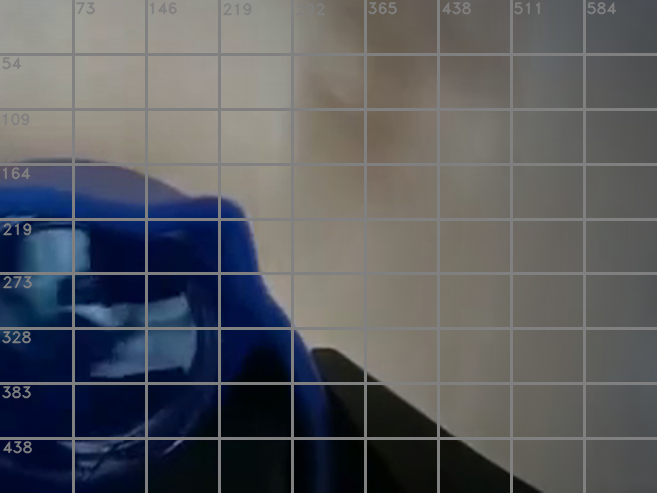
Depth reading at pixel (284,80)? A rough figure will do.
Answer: About 134 mm.
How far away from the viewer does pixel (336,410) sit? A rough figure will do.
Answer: About 85 mm.
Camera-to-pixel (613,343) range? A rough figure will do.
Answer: About 182 mm.
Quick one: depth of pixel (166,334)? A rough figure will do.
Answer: About 122 mm.
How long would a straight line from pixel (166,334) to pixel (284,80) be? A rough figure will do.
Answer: About 54 mm.
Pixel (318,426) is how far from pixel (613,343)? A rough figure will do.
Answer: About 120 mm.
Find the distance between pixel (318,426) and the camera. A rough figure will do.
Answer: About 86 mm.
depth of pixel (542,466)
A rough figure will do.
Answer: About 181 mm.
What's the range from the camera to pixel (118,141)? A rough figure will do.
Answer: About 123 mm.
